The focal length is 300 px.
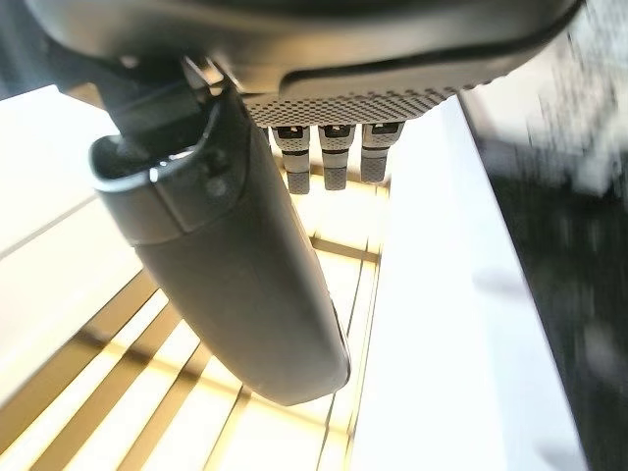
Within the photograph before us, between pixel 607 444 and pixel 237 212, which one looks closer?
pixel 237 212

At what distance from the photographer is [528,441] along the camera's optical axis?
6.54 inches

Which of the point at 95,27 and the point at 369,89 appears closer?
the point at 95,27

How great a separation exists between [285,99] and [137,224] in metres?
0.039

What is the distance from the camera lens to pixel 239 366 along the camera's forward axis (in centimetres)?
7.1

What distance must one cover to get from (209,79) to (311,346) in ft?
0.200

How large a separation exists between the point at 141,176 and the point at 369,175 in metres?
0.146

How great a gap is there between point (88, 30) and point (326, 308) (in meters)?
0.066

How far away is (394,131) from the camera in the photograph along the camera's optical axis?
0.133 metres

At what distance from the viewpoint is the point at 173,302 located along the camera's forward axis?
6.0cm

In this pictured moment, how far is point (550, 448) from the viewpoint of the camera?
156mm

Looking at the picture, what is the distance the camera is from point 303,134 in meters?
0.129

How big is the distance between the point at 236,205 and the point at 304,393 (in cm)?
5.7

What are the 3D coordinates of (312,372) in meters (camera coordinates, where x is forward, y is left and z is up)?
(0.078, 0.000, -0.034)

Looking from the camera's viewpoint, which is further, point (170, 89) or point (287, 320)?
point (287, 320)

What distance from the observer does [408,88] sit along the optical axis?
6.2cm

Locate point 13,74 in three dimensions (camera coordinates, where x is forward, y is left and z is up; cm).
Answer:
(22.7, 23.6, 13.5)

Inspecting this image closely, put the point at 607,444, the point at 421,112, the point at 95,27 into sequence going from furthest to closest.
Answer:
the point at 607,444 → the point at 421,112 → the point at 95,27

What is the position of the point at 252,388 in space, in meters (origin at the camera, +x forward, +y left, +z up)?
(0.078, 0.016, -0.037)

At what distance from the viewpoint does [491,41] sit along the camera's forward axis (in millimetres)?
46

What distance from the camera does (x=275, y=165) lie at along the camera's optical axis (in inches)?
2.37

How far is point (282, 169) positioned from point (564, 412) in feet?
0.676

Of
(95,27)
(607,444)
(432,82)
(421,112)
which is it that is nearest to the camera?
(95,27)
